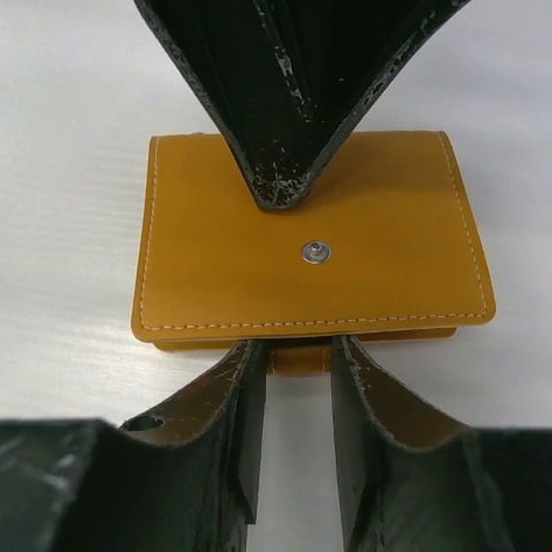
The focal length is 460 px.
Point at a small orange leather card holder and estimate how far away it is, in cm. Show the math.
Pixel: (225, 277)
Edge pixels: (139, 255), (482, 250)
Size in the image = sqrt((482 - 139)^2 + (255 - 250)^2) = 343 px
Physical size ≈ 10.4 cm
Distance = focal length * physical size / size in the image = 460 * 10.4 / 343 = 13.9 cm
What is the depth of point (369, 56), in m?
0.098
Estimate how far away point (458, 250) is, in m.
0.140
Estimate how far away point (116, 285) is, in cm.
15.7
